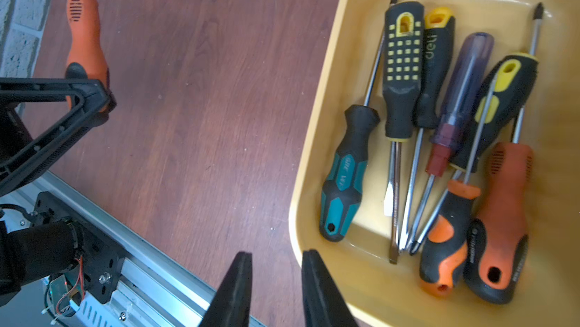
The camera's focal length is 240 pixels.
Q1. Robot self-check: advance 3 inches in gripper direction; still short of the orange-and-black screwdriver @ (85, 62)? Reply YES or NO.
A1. YES

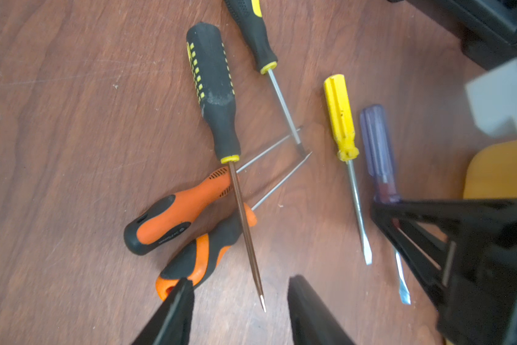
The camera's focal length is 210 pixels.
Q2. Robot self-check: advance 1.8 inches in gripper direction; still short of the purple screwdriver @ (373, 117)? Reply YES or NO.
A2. YES

